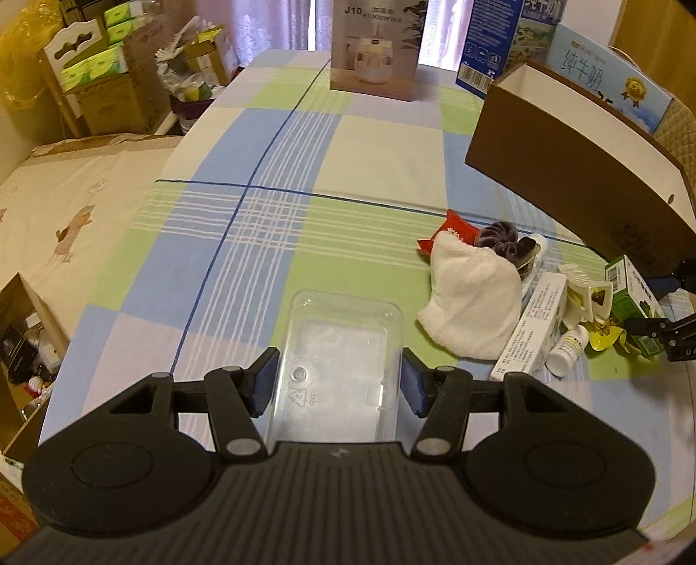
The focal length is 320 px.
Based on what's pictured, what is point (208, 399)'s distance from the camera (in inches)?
3.13

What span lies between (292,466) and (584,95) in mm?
607

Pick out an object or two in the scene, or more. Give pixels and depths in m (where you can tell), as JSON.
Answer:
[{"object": "clear plastic tray", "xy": [339, 361]}, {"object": "checked tablecloth", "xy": [244, 244], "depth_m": 0.294}]

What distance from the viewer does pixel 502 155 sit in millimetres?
330

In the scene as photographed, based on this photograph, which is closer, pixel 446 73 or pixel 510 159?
pixel 510 159

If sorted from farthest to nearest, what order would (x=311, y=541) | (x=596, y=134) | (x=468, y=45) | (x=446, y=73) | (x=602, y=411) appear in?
(x=446, y=73), (x=468, y=45), (x=596, y=134), (x=602, y=411), (x=311, y=541)

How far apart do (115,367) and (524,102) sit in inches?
18.31

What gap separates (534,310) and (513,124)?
0.689 feet

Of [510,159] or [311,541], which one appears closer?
[311,541]

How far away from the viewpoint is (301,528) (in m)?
0.039

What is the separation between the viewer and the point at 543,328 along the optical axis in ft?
0.684

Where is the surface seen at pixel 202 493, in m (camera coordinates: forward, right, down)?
(0.044, -0.024, 0.039)

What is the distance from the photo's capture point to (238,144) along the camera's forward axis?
0.377m

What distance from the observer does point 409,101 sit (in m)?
0.456

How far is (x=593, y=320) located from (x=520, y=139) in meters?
0.210

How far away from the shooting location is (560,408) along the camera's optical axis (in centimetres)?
6.7

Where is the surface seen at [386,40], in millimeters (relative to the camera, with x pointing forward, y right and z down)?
(374, 67, -339)

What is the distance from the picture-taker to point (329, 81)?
48.4cm
